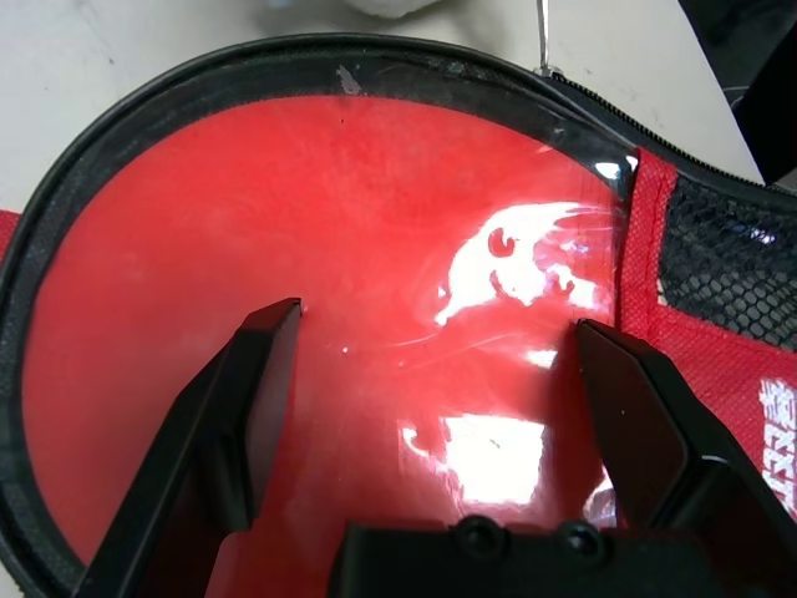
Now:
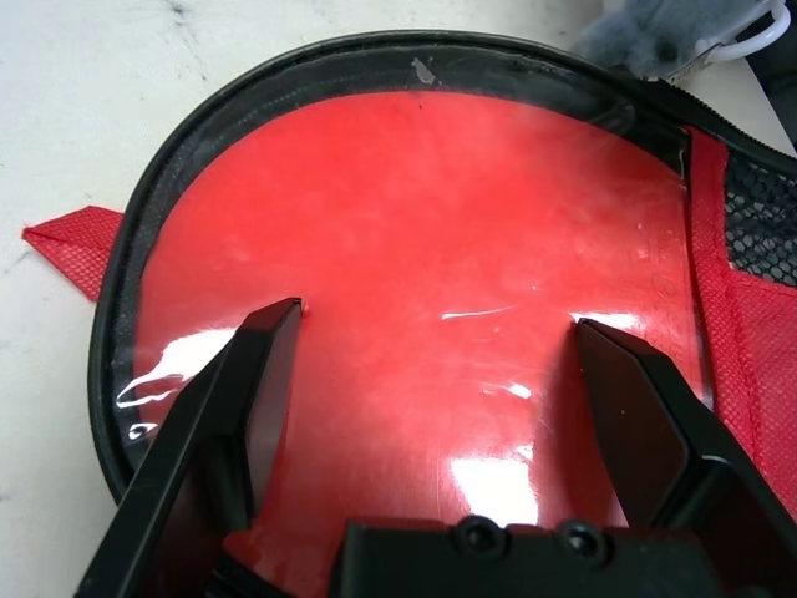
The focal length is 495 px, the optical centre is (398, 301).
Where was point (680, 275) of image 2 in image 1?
[603, 310]
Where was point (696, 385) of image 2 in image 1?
hidden
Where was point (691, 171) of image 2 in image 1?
[633, 193]
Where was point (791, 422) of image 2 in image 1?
hidden
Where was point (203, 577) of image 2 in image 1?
on the gripper
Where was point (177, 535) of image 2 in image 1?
on the gripper
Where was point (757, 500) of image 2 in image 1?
on the gripper
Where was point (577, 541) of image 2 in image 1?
on the gripper
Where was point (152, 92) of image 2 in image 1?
[68, 87]
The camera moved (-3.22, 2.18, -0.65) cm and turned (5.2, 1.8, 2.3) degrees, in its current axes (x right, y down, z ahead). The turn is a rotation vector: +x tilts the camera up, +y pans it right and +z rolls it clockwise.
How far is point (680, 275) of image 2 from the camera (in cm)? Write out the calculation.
In image 1: (603, 310)
Lens distortion: small
With the camera's turn undone = (603, 310) rotated by (-5.2, -1.8, -2.3) degrees = (587, 347)
Shift in x = 587 - 680 = -93 px
Pixels from centre = 587 - 398 = 189 px
Depth = (focal length * move right - pixels from centre * move ahead) / shift = (495 * (-3.22) - 189 * (-0.65)) / (-93) = (-1593.9 - (-122.85)) / (-93) = -1471.05 / (-93) = 15.8 cm
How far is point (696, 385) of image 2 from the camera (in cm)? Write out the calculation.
In image 1: hidden, so can't triangulate
Depth by eye: about 14.3 cm
